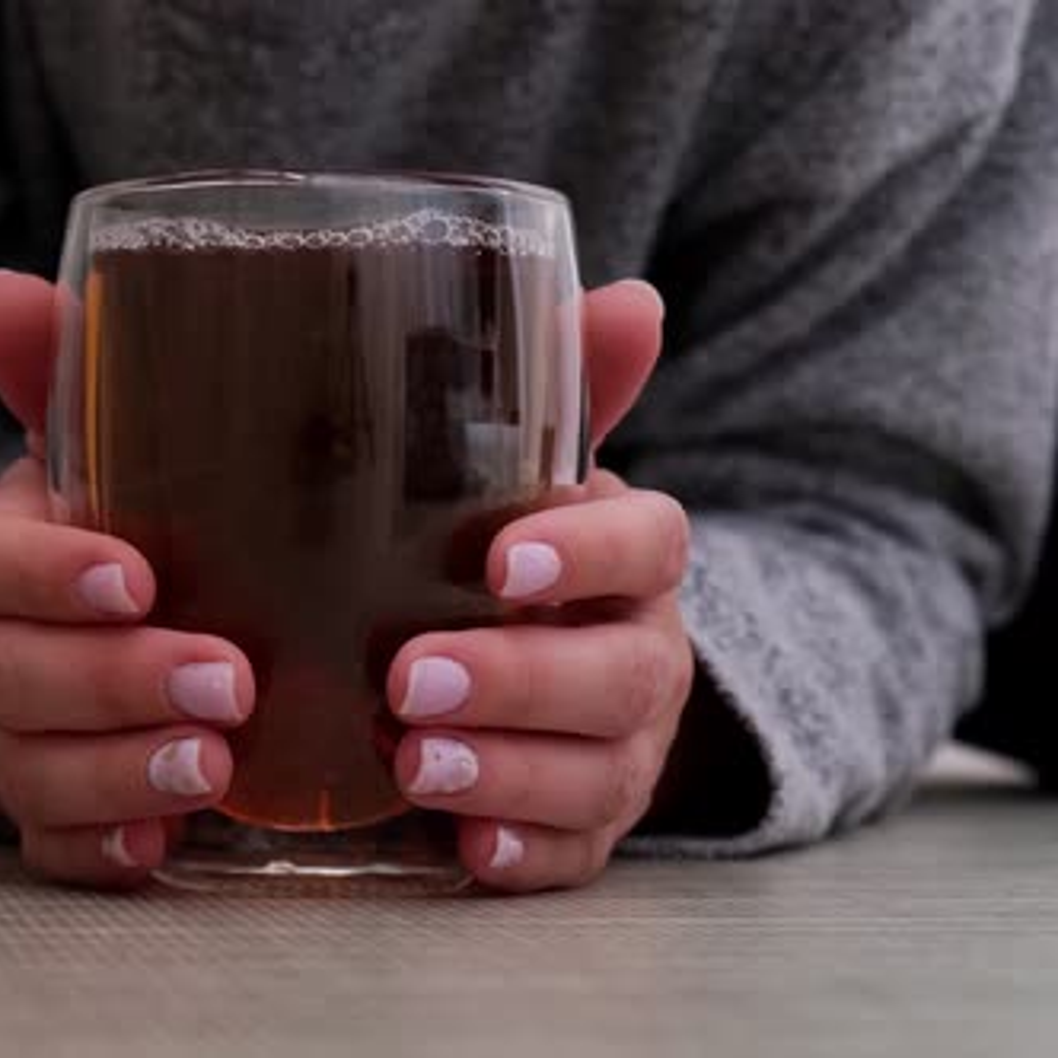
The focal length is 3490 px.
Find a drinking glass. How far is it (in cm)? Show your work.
Pixel: (317, 460)
Endpoints: (310, 874), (317, 173)
Size in pixels = √((317 - 310)² + (874 - 173)²) = 701 px
True size ≈ 12.3 cm
Depth = focal length · true size / size in pixels = 3490 · 12.3 / 701 = 61.2 cm
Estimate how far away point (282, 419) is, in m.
0.604
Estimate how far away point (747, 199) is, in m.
0.813
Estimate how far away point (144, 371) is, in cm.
61.5
